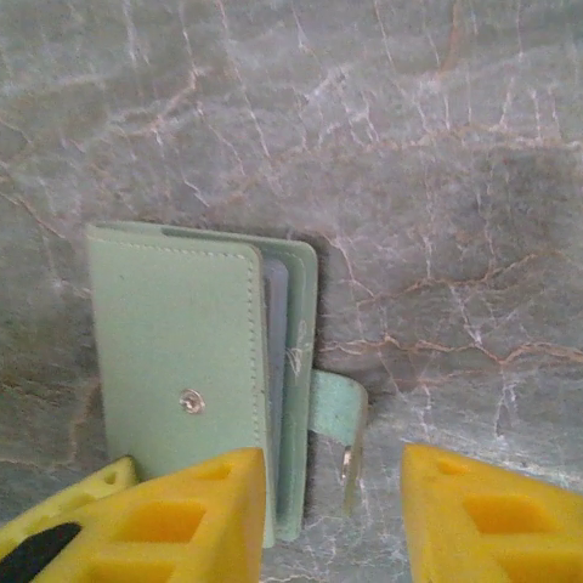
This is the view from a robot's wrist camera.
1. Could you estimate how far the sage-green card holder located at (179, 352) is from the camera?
150 mm.
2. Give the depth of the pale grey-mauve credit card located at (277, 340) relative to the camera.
152 mm.
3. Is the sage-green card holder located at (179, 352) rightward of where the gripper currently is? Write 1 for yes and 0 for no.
0
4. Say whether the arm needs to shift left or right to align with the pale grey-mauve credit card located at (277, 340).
Left.
